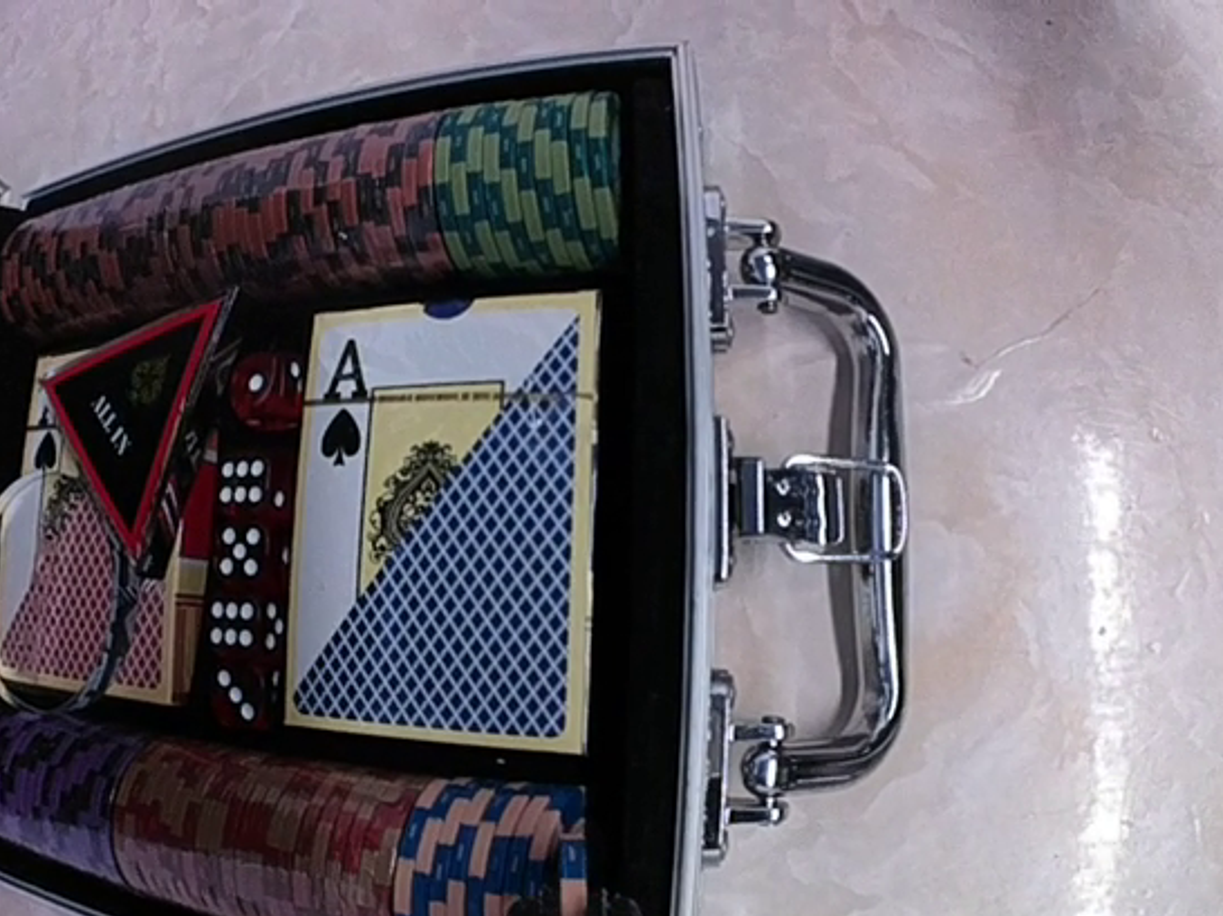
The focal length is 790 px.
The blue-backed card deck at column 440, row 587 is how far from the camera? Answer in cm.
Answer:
15.1
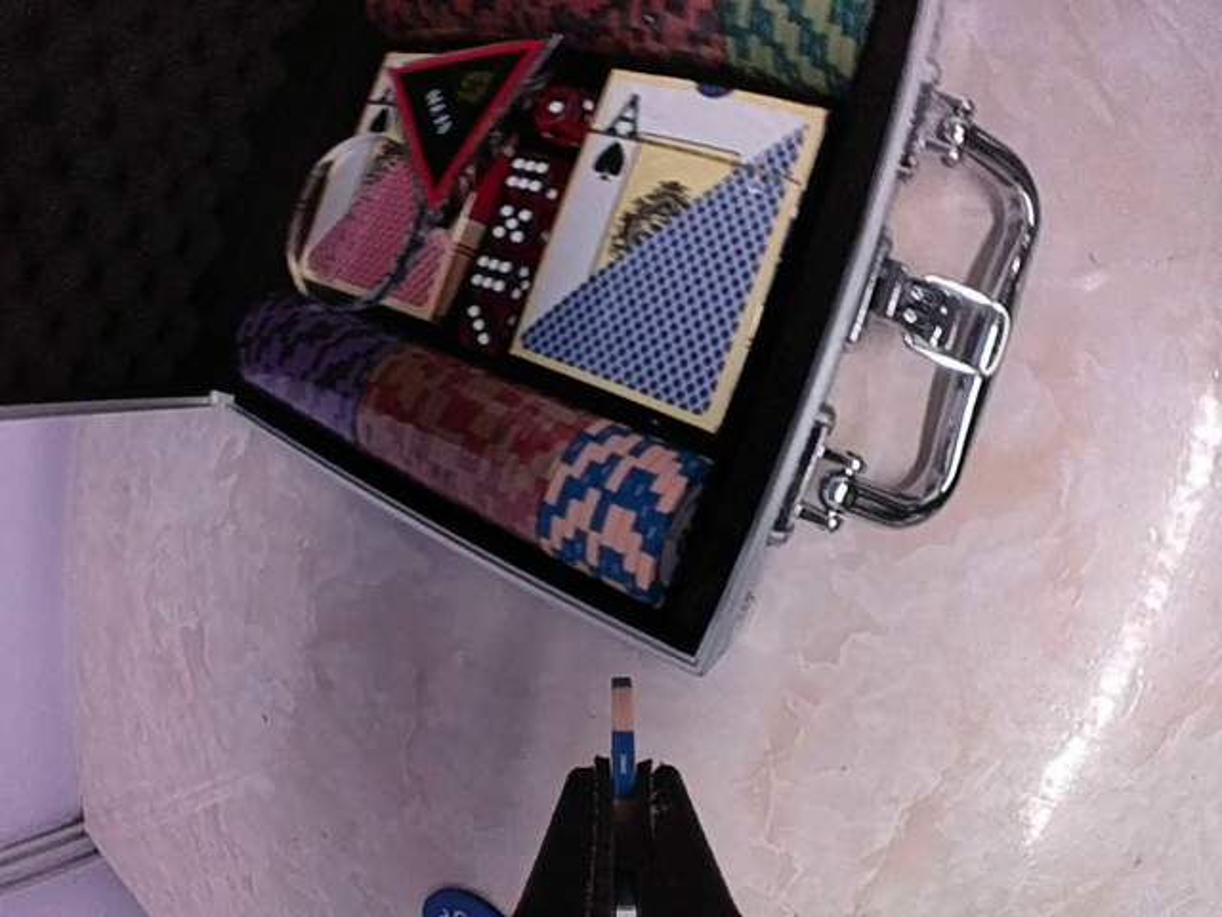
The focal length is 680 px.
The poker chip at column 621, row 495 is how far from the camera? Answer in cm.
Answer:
15.6
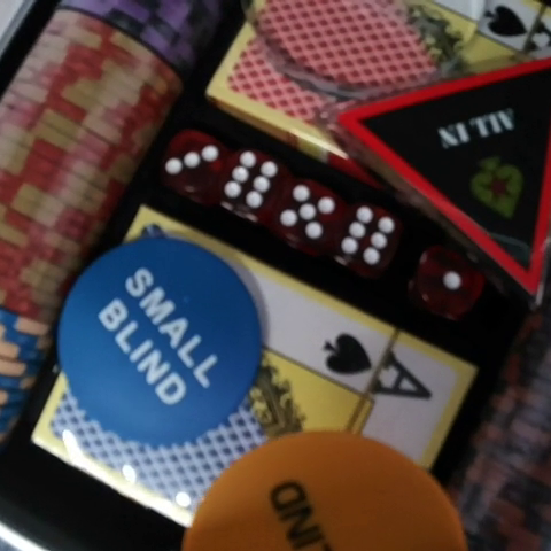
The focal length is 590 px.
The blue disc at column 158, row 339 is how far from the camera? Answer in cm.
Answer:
13.1
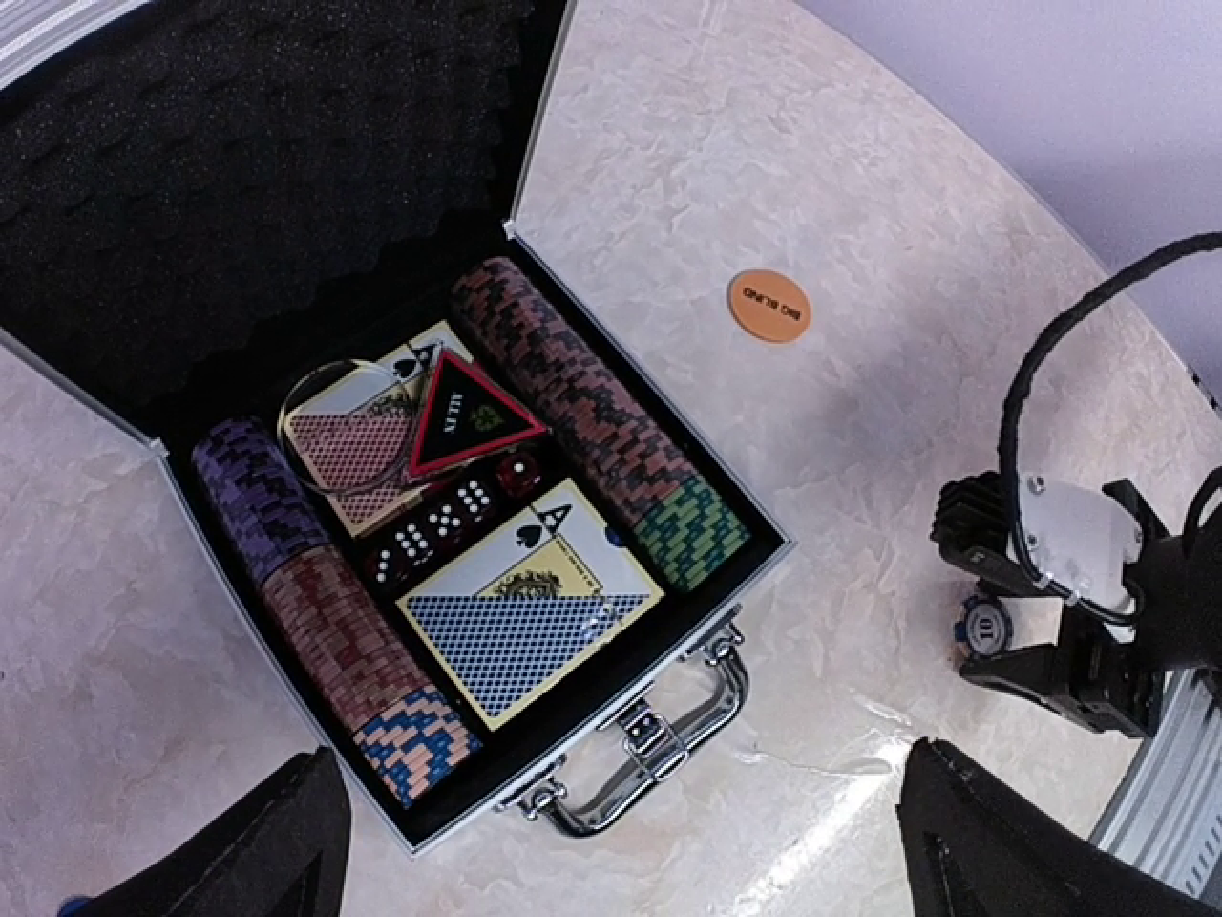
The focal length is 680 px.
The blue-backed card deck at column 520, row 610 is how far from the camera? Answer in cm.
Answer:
26.2
